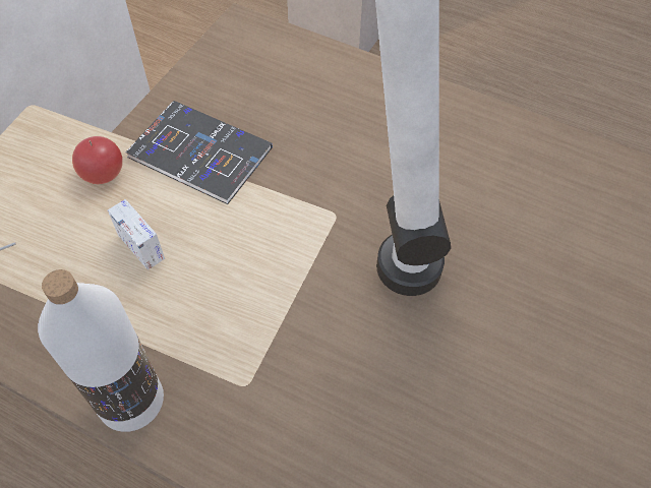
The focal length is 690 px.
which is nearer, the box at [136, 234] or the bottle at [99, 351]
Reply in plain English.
Going with the bottle.
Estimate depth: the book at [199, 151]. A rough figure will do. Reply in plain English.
114 cm, roughly.
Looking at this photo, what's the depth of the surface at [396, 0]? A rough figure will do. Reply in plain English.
Close to 60 cm.
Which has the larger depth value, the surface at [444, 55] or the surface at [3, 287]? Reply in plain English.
I think the surface at [444, 55].
